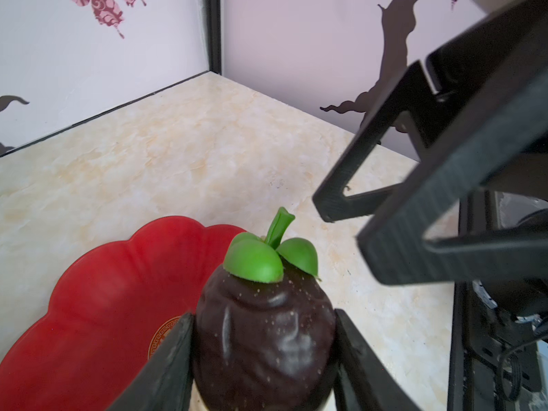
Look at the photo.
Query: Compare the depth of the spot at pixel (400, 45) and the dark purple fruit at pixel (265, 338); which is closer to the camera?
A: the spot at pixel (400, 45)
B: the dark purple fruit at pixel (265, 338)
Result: B: the dark purple fruit at pixel (265, 338)
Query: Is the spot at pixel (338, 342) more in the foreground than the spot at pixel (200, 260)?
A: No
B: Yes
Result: B: Yes
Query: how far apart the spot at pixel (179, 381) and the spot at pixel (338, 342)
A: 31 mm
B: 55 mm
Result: B: 55 mm
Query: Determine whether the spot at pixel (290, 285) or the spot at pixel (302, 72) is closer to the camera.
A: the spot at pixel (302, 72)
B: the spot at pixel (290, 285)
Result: B: the spot at pixel (290, 285)
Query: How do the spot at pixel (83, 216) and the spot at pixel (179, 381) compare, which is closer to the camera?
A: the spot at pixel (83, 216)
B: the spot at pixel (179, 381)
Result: B: the spot at pixel (179, 381)
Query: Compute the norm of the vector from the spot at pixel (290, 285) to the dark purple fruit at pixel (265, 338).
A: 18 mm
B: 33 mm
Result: A: 18 mm
